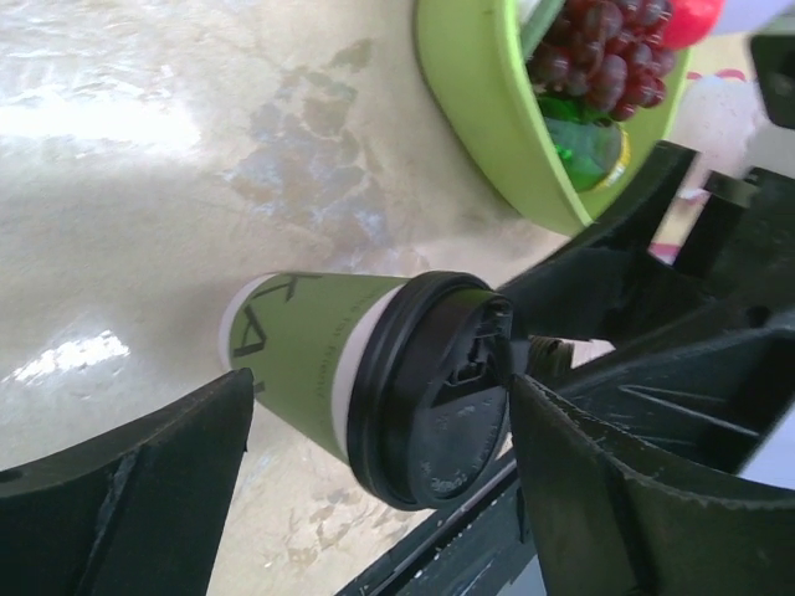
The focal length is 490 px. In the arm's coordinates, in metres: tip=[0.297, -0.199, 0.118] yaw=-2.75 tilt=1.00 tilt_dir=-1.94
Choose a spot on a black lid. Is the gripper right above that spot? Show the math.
Black lid: pixel (429, 400)
Where the gripper would land: (378, 381)
Error right in the picture ≈ 0.007 m
Error up in the picture ≈ -0.004 m
Picture right, in the arm's axes = (cos(yaw), sin(yaw)) = (cos(-2.75), sin(-2.75)) = (-0.924, -0.382)
Picture up, in the arm's axes = (-sin(yaw), cos(yaw)) = (0.382, -0.924)
Move = error right × picture right + error up × picture up = 0.007 × (-0.924, -0.382) + (-0.004) × (0.382, -0.924) = (-0.008, 0.001) m
Target = tip + move = (0.297, -0.199) + (-0.008, 0.001) = (0.289, -0.198) m
Length of the move = √((-0.008)² + 0.001²) = 0.008 m
Lined up (within 0.02 m)? 0.008 < 0.02, so yes
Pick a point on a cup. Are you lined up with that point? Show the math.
Cup: pixel (390, 369)
Where the gripper would land: (378, 381)
Error right in the picture ≈ 0.001 m
Error up in the picture ≈ 0.005 m
Picture right, in the arm's axes = (cos(yaw), sin(yaw)) = (cos(-2.75), sin(-2.75)) = (-0.924, -0.382)
Picture up, in the arm's axes = (-sin(yaw), cos(yaw)) = (0.382, -0.924)
Move = error right × picture right + error up × picture up = 0.001 × (-0.924, -0.382) + 0.005 × (0.382, -0.924) = (0.001, -0.005) m
Target = tip + move = (0.297, -0.199) + (0.001, -0.005) = (0.298, -0.204) m
Length of the move = √(0.001² + (-0.005)²) = 0.005 m
Lined up (within 0.02 m)? 0.005 < 0.02, so yes
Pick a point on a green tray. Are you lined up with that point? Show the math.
Green tray: pixel (467, 37)
Where the gripper would land: (378, 381)
Error right in the picture ≈ 0.118 m
Error up in the picture ≈ 0.139 m
Picture right, in the arm's axes = (cos(yaw), sin(yaw)) = (cos(-2.75), sin(-2.75)) = (-0.924, -0.382)
Picture up, in the arm's axes = (-sin(yaw), cos(yaw)) = (0.382, -0.924)
Move = error right × picture right + error up × picture up = 0.118 × (-0.924, -0.382) + 0.139 × (0.382, -0.924) = (-0.056, -0.174) m
Target = tip + move = (0.297, -0.199) + (-0.056, -0.174) = (0.241, -0.373) m
Length of the move = √((-0.056)² + (-0.174)²) = 0.183 m
Lined up (within 0.02 m)? 0.183 ≥ 0.02, so no
